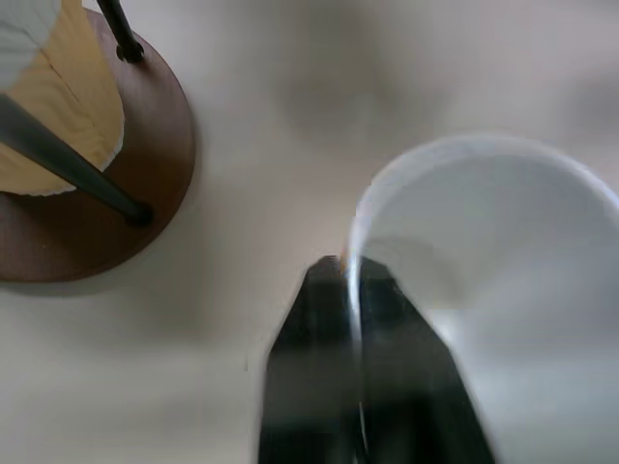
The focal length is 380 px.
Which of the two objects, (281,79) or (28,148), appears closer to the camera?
(28,148)

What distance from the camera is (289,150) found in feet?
0.575

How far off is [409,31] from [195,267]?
0.532 ft

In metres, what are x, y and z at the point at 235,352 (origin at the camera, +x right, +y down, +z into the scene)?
(-0.028, 0.050, 0.156)

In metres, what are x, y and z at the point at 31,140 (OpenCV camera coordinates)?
(-0.056, -0.019, 0.078)

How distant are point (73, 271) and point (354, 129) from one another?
5.38 inches

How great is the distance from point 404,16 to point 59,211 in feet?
0.627

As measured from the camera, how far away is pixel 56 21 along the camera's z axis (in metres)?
0.089

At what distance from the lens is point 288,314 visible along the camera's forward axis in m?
0.072

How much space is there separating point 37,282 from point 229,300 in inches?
2.95

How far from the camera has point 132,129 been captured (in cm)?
16.3

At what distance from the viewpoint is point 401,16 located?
20.0cm

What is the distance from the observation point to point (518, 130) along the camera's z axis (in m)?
0.196

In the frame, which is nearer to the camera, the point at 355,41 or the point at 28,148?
the point at 28,148

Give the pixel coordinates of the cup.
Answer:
[503,280]

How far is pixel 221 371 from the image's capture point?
6.05 inches

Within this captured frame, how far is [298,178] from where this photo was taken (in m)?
0.174
